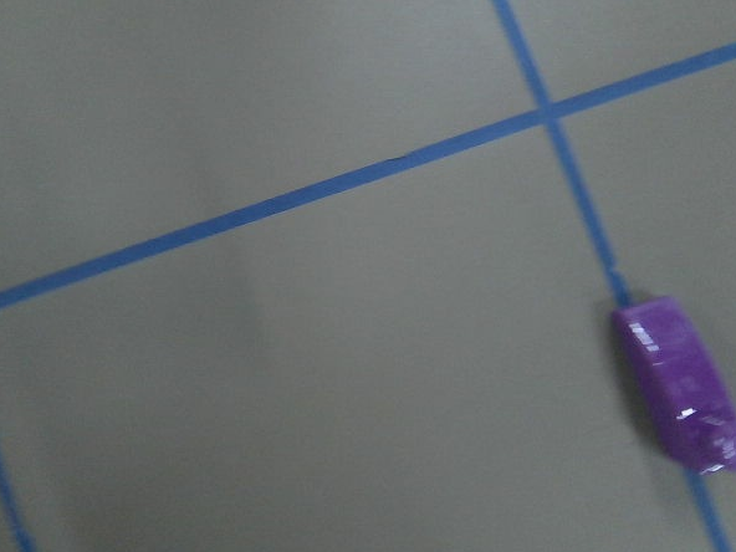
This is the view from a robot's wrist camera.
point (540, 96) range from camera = 35.7 centimeters
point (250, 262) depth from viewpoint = 35.9 centimeters
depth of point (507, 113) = 35.7 centimeters
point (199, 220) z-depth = 36.2 centimeters
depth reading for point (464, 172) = 35.6 centimeters
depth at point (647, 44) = 35.6 centimeters
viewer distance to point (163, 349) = 35.8 centimeters
